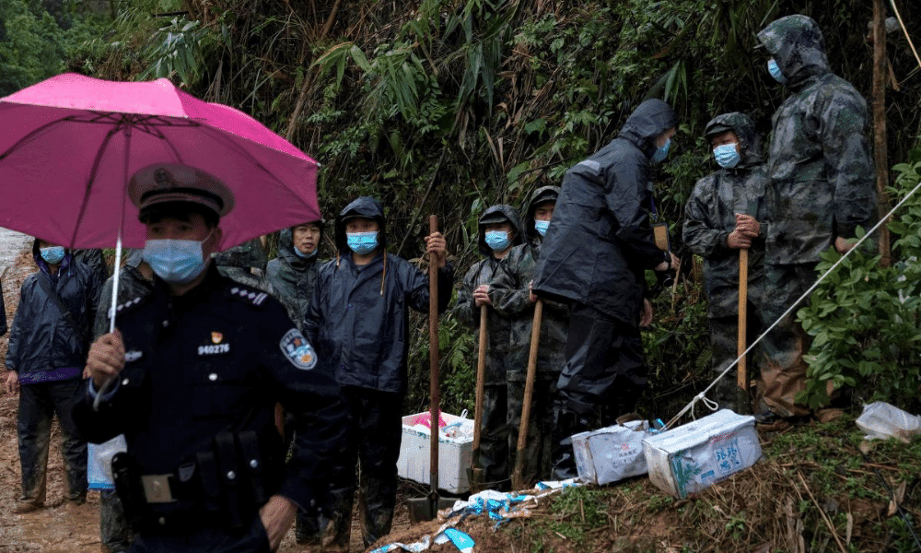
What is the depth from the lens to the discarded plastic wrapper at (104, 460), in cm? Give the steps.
Edges: (113, 437), (112, 490)
Actual size across the view: about 16.8 cm
Size in the image = sqrt((113 - 112)^2 + (490 - 437)^2) = 53 px
Focal length: about 960 px
Distance from the camera = focal length * actual size / size in the image = 960 * 16.8 / 53 = 304.3 cm
